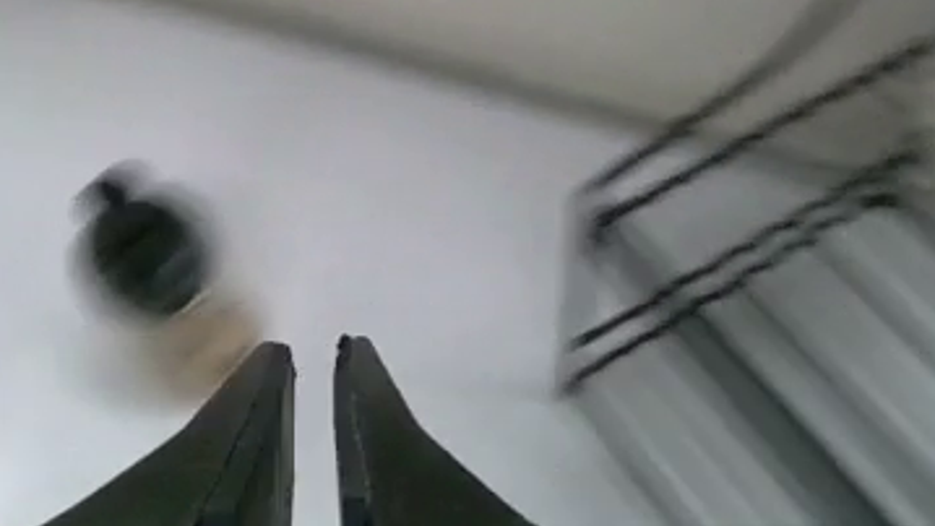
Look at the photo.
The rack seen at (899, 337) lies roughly 43.0 cm from the fingertips.
